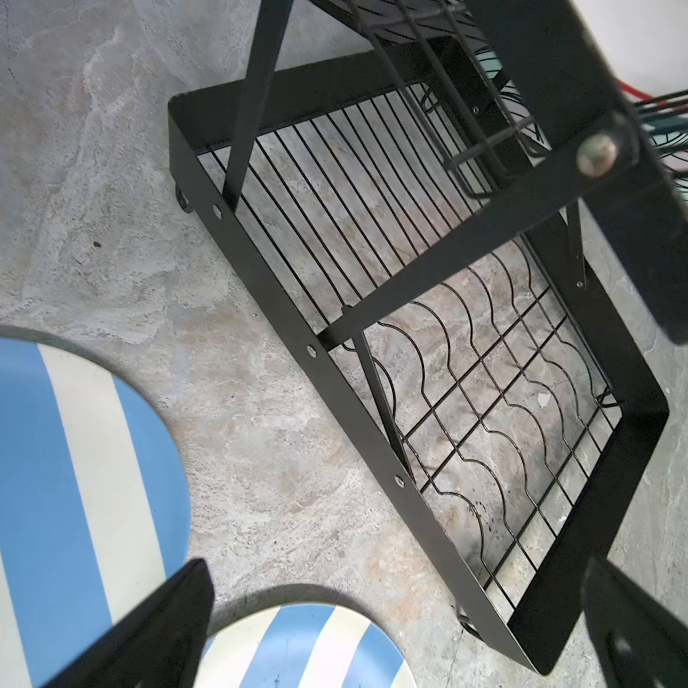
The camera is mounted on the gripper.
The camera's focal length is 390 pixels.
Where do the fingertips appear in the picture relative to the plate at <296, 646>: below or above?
above
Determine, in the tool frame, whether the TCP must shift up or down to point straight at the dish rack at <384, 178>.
up
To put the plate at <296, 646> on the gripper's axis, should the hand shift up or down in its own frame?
down
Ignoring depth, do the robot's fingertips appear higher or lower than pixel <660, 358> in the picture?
lower
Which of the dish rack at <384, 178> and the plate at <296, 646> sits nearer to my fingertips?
the plate
